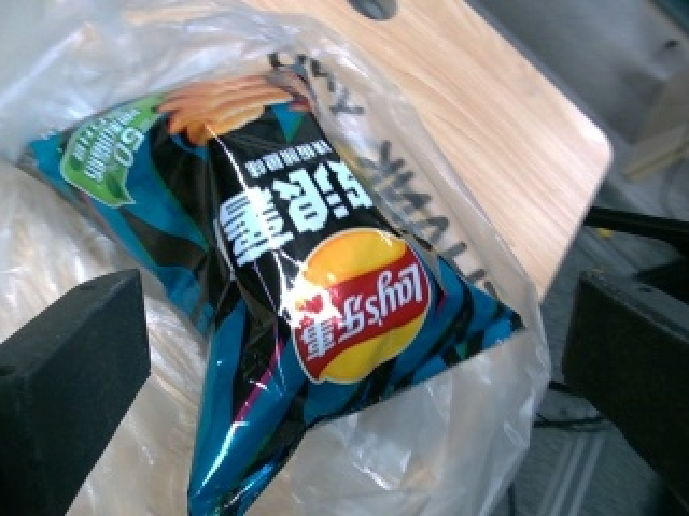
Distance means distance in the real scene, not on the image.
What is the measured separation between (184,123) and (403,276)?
0.099m

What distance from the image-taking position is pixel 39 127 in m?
0.196

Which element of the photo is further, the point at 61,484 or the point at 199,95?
the point at 199,95

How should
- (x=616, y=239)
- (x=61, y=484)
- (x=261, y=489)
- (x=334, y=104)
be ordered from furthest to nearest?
(x=616, y=239), (x=334, y=104), (x=261, y=489), (x=61, y=484)

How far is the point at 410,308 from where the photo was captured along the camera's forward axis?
0.581 feet

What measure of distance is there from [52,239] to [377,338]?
0.560ft

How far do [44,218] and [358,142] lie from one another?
0.578 ft

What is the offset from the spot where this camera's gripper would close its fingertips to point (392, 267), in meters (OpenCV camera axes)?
(0.016, -0.003, 0.060)

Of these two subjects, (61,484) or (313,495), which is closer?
(61,484)

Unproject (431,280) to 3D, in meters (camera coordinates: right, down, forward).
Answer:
(0.033, 0.009, 0.184)

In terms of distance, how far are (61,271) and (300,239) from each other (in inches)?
5.47

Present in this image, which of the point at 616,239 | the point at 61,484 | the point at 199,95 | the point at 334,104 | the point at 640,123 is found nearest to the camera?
the point at 61,484

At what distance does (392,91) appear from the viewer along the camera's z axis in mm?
276

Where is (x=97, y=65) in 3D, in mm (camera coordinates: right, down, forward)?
(-109, -85, 199)

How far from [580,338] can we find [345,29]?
1.087 feet

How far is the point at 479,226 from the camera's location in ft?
0.876

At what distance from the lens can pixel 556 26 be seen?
1.572 meters

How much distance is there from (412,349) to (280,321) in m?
0.061

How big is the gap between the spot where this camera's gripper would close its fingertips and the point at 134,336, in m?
0.050

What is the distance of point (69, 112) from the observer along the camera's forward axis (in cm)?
20.0

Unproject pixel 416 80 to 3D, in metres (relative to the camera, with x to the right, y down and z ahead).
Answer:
(0.056, -0.139, 0.370)

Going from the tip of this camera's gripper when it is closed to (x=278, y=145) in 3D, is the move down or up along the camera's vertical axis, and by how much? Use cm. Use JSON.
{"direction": "up", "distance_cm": 4.8}

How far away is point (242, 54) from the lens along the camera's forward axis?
22.3 centimetres

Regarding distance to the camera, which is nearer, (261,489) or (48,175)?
(261,489)

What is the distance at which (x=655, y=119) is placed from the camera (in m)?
1.516

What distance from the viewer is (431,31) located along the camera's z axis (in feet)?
1.307

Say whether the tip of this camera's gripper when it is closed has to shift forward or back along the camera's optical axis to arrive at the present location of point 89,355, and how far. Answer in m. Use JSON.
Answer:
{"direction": "back", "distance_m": 0.042}
